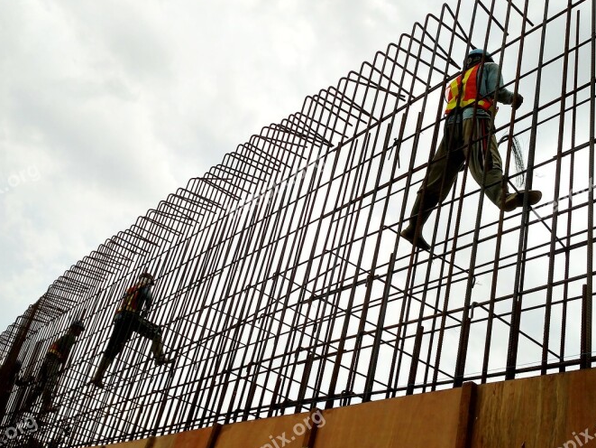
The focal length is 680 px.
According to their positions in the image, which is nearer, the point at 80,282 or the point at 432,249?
the point at 432,249

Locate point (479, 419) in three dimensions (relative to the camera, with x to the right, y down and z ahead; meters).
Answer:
(0.91, 0.98, 3.40)

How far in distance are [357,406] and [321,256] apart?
2.33 meters

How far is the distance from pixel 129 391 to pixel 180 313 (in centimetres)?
120

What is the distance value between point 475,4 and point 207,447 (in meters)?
4.42

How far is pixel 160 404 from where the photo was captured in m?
7.68

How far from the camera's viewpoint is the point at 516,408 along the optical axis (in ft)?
10.7

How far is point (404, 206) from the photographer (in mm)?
5207

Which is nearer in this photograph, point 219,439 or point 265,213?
point 219,439

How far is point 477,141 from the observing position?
507cm

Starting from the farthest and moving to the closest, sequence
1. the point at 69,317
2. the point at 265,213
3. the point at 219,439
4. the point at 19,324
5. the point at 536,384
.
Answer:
1. the point at 19,324
2. the point at 69,317
3. the point at 265,213
4. the point at 219,439
5. the point at 536,384

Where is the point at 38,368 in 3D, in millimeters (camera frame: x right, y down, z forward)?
(-5305, 2955, 13841)

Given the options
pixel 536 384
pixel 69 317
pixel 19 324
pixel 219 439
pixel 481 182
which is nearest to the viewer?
pixel 536 384

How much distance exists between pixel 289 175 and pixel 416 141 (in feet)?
9.34

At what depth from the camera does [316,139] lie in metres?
8.35

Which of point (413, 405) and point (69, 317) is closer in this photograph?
point (413, 405)

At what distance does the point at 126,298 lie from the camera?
10742 millimetres

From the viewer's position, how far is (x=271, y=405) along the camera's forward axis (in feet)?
18.6

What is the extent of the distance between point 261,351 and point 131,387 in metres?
3.20

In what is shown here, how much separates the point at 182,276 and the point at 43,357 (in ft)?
19.4

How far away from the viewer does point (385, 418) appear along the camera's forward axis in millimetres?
3937

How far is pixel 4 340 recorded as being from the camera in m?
18.0

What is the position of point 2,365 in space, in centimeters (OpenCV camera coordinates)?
(-732, 349, 1676)
